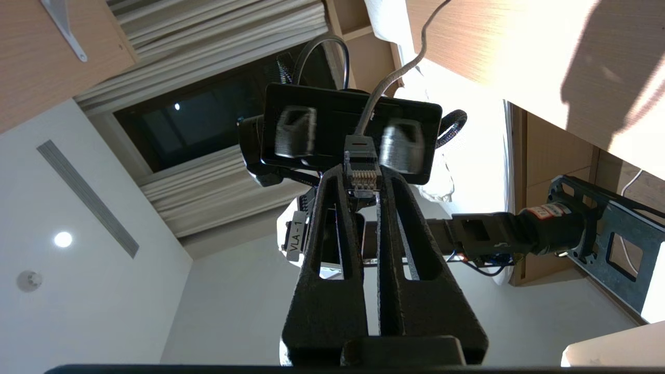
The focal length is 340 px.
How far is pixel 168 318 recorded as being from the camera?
2456 millimetres

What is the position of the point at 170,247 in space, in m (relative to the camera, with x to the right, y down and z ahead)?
(-1.326, 0.478, 2.759)

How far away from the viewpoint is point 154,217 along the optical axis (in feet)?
8.817

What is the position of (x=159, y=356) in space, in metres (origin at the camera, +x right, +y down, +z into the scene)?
(-1.164, 1.129, 2.262)

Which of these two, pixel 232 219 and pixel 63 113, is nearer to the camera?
pixel 63 113

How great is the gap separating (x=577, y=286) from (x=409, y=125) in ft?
7.508

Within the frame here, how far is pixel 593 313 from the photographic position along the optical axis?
5.864ft

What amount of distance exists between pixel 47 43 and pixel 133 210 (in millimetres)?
2065

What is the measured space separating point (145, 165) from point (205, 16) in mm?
1266

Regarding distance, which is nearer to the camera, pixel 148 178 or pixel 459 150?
pixel 459 150

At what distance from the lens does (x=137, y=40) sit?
2139 millimetres

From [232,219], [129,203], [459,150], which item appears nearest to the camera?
[459,150]

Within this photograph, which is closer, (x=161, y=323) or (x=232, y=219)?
(x=161, y=323)

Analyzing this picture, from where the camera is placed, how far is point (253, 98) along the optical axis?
8.487 ft

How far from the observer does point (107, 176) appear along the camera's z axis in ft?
7.612

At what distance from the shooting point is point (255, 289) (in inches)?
99.54

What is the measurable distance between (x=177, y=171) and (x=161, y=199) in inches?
11.70

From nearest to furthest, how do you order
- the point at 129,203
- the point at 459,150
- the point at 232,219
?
1. the point at 459,150
2. the point at 129,203
3. the point at 232,219

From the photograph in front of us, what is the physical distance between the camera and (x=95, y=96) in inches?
92.22

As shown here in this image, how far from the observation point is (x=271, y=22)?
2.204 metres

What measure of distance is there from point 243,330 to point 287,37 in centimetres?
199.2

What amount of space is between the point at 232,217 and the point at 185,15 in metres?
1.597

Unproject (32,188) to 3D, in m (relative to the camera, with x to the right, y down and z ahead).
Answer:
(-1.561, -0.003, 1.750)
